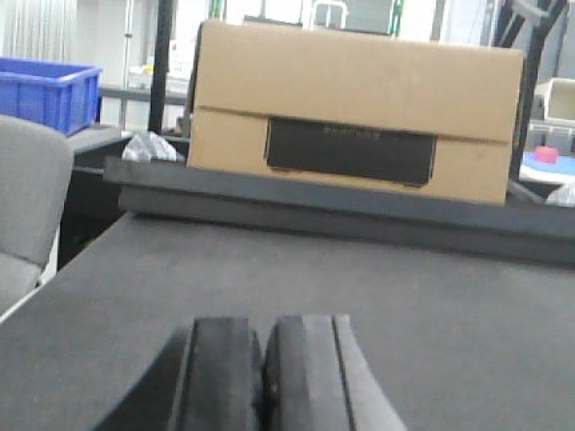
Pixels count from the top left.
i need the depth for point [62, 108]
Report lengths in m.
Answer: 1.441 metres
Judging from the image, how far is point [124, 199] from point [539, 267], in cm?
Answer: 60.5 centimetres
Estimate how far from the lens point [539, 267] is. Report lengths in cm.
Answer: 97.6 centimetres
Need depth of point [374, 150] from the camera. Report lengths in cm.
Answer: 98.9 centimetres
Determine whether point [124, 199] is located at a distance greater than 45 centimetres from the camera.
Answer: yes
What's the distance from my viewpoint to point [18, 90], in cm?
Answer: 139.1 centimetres
